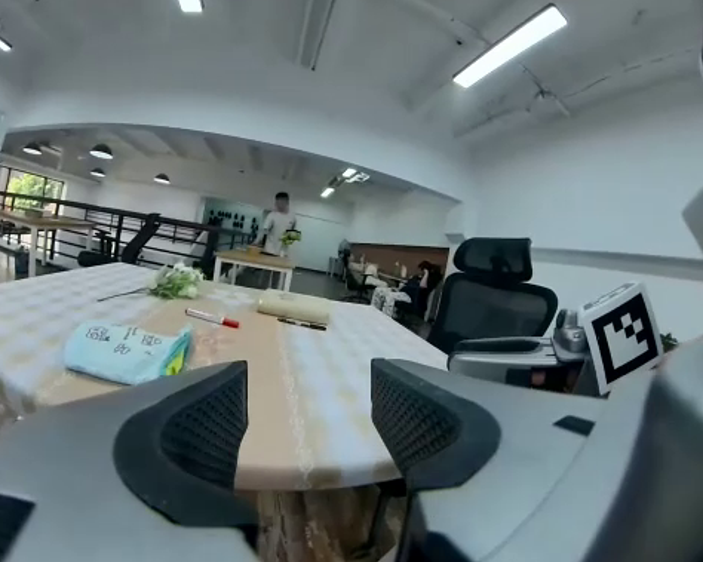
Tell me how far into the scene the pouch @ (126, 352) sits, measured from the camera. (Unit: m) Approx. 0.23 metres
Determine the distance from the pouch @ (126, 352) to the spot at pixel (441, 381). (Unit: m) Approx. 0.40 metres
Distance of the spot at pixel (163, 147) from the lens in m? Approx. 3.45 metres
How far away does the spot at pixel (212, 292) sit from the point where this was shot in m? Approx. 0.72 metres
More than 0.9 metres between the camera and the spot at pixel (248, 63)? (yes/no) Yes
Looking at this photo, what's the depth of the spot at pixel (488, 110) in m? Approx. 2.69 metres
